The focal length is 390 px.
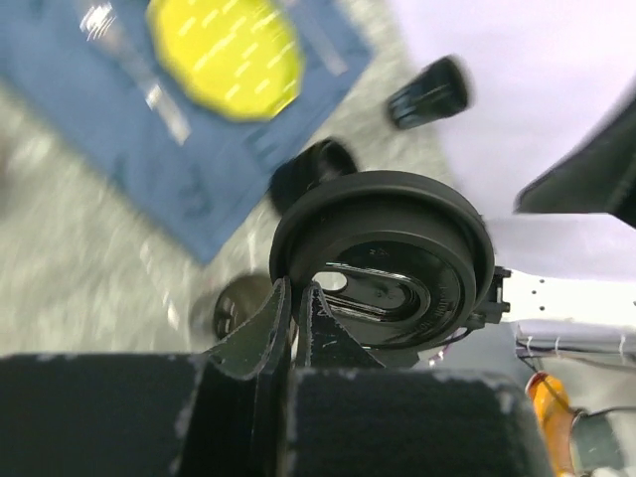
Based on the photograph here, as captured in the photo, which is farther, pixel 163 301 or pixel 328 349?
pixel 163 301

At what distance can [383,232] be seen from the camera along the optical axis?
126mm

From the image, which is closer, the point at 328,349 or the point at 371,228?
the point at 328,349

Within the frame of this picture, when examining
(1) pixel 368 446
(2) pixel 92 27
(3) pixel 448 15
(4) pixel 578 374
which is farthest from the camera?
(4) pixel 578 374

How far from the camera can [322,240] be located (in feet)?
0.44

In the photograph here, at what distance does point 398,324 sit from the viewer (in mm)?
162

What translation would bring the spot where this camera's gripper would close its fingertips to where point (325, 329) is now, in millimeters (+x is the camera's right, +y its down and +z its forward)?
(8, 4, -55)

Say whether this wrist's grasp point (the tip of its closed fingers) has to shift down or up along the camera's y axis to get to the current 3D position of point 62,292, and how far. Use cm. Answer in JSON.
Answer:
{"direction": "down", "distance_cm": 2.8}

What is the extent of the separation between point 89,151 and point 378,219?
0.34 metres

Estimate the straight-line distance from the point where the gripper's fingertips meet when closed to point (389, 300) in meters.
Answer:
0.04

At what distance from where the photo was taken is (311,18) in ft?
1.92

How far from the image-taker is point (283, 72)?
0.52 m

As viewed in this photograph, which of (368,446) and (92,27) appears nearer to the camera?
(368,446)

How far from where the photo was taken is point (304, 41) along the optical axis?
0.57 m

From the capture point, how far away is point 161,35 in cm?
41.9

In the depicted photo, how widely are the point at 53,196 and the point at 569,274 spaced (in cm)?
83.5

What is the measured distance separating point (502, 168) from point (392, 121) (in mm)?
253

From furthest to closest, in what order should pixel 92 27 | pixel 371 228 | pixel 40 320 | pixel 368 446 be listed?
pixel 92 27 → pixel 40 320 → pixel 371 228 → pixel 368 446

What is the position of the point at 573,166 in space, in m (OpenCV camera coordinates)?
(0.144, -0.042, 0.216)

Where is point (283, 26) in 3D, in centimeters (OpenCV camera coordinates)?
(-4.6, -30.1, 54.2)

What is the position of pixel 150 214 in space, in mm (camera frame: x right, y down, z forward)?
(-166, -27, 386)

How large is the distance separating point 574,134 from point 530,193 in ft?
1.81

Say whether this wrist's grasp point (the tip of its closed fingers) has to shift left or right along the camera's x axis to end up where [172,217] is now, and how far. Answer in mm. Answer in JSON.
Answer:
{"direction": "left", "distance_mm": 141}

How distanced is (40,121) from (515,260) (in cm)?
82.5

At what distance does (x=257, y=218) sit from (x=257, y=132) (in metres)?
0.11

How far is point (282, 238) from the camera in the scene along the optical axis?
14.4 centimetres

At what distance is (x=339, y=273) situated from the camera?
0.15m
